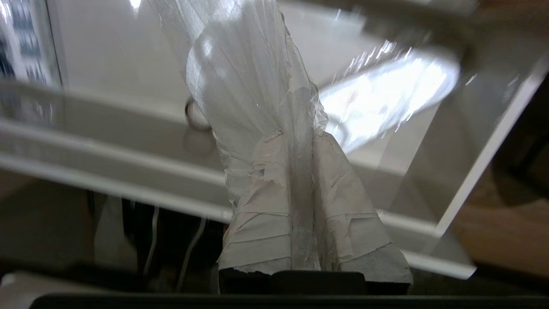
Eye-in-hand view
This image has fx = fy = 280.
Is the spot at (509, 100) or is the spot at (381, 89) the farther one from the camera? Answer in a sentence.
The spot at (381, 89) sits farther back.

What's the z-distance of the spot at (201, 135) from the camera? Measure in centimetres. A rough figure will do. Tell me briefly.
47 centimeters.

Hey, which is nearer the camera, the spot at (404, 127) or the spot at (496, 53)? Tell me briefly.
The spot at (496, 53), by the look of it.

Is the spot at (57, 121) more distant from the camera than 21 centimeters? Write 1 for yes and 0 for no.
1

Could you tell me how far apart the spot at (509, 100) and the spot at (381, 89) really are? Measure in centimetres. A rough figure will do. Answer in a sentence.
They're about 16 centimeters apart.

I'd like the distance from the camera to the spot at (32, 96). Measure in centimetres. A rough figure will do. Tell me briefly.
46 centimeters or so.

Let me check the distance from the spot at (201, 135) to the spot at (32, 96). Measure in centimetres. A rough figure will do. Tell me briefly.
~29 centimeters

